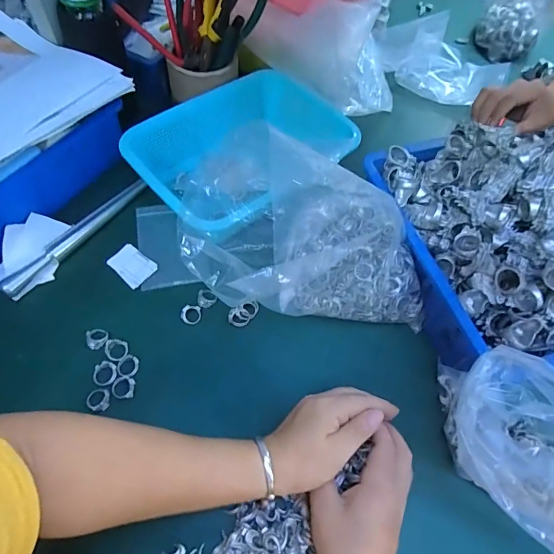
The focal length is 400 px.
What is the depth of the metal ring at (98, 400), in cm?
40.0
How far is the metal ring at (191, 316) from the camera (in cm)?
45.3
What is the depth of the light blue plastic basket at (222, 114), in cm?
52.6
